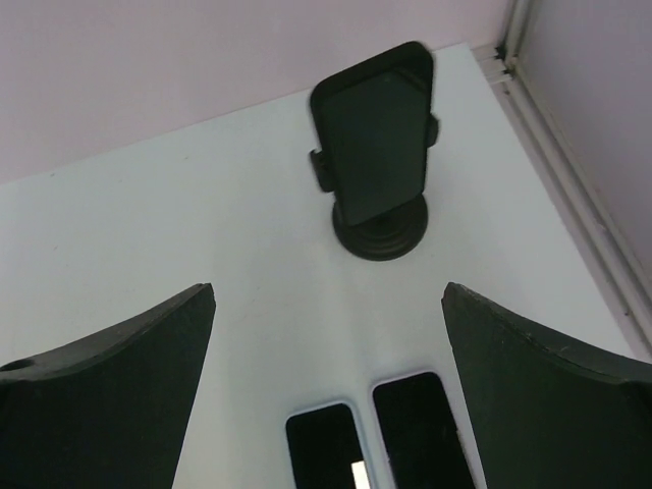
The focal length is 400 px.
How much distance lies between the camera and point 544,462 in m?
0.080

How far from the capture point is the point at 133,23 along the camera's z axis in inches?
16.94

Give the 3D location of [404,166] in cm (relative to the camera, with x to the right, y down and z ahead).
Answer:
(5.4, -5.9, 29.0)

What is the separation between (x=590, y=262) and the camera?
41.9cm

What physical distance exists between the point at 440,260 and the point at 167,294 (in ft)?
1.055

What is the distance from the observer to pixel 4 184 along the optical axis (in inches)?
23.41

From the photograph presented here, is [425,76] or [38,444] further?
[425,76]

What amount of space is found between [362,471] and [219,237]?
11.98 inches

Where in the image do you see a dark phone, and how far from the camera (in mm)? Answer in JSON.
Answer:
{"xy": [376, 131], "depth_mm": 245}

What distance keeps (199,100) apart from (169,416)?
1.684ft

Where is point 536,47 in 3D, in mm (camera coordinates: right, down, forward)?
(267, -261, 512)

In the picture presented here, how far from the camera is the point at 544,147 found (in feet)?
1.587

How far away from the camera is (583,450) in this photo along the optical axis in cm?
6.8

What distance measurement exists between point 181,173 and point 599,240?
20.37 inches

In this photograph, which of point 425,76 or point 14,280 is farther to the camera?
point 14,280

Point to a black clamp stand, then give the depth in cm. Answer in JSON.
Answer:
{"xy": [381, 232], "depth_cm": 44.2}

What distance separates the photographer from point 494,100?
1.651 feet

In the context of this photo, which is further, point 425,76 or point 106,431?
point 425,76

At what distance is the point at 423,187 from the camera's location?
1.076 feet
